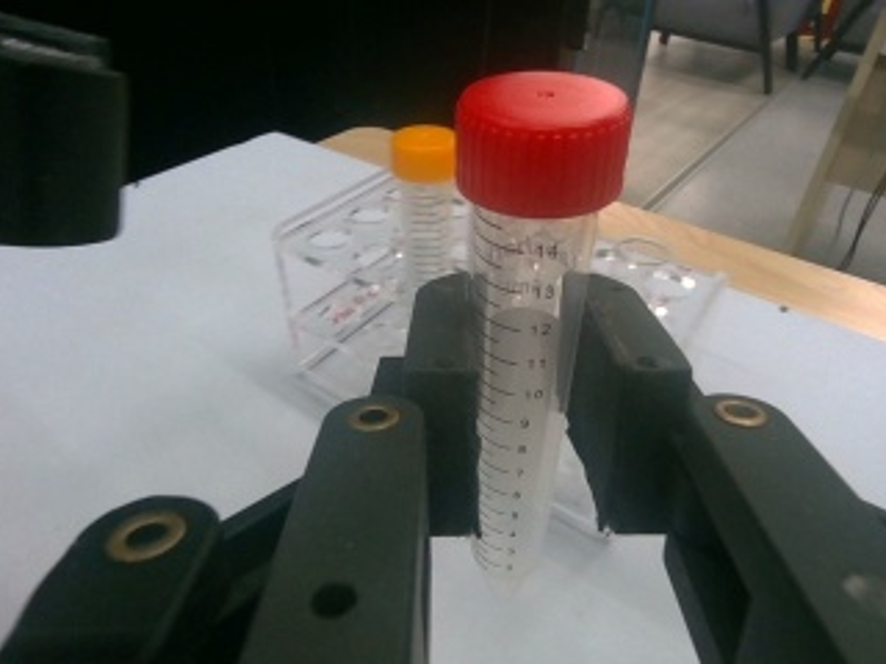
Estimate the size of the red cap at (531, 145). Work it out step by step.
Real size ≈ 1.9 cm
Edges: (458, 145), (627, 145)
Size in pixels = 627 - 458 = 169 px
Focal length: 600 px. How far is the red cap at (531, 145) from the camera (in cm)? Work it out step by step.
Distance = focal length * real size / size in pixels = 600 * 1.9 / 169 = 6.7 cm
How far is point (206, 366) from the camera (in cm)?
27.5
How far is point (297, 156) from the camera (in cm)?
46.1
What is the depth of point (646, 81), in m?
2.971
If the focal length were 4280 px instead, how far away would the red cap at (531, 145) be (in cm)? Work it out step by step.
Distance = focal length * real size / size in pixels = 4280 * 1.9 / 169 = 48.1 cm
